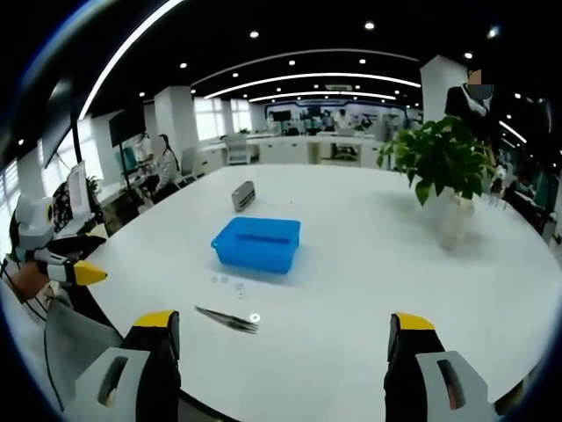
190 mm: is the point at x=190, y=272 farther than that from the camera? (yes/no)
yes
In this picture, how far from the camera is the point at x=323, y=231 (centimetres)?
about 46.5 cm
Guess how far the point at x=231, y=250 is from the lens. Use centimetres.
about 35.4 cm
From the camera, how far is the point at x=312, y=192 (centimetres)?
about 68.8 cm
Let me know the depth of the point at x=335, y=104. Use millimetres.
about 4672 mm
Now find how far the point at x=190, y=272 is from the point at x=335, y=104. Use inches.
about 238.1 in
